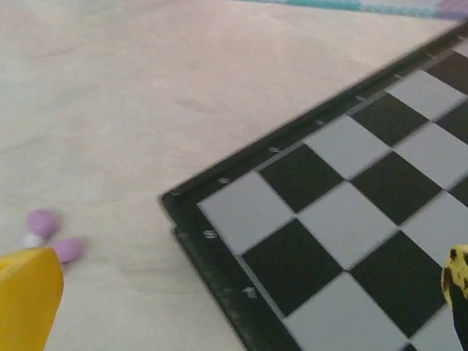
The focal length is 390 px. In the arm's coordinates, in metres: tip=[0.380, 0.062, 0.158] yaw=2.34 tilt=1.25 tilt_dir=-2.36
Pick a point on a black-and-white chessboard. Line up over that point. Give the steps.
Black-and-white chessboard: pixel (398, 198)
Where the gripper would land: below the picture
Gap right in the picture ≈ 0.082 m
Gap up in the picture ≈ 0.088 m
Picture right, in the arm's axes = (cos(yaw), sin(yaw)) = (cos(2.34), sin(2.34)) = (-0.696, 0.718)
Picture up, in the arm's axes = (-sin(yaw), cos(yaw)) = (-0.718, -0.696)
Move = gap right × picture right + gap up × picture up = 0.082 × (-0.696, 0.718) + 0.088 × (-0.718, -0.696) = (-0.120, -0.002) m
Target = tip + move = (0.380, 0.062) + (-0.120, -0.002) = (0.260, 0.060) m
Length of the move = √((-0.120)² + (-0.002)²) = 0.120 m
Lined up before the move (within 0.02 m)? 0.120 ≥ 0.02, so no
